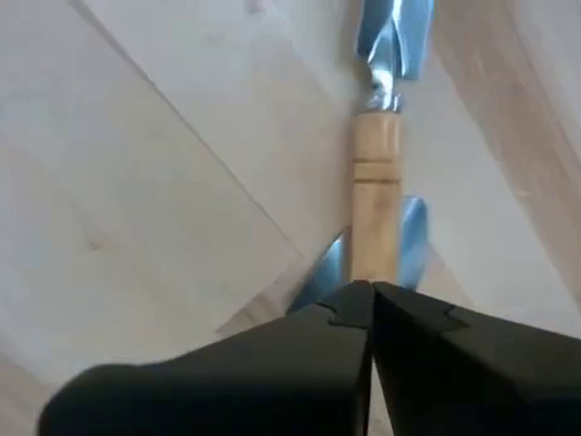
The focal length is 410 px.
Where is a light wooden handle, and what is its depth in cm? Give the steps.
Position in the image: (376, 175)
Endpoints: (353, 196), (400, 197)
Size in the image = sqrt((400 - 353)^2 + (197 - 196)^2) = 47 px
Actual size ≈ 1.7 cm
Depth = focal length * actual size / size in the image = 410 * 1.7 / 47 = 14.8 cm
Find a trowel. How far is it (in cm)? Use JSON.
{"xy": [385, 237], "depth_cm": 14.9}
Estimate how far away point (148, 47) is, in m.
0.122
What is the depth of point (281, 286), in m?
0.153
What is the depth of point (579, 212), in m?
0.186
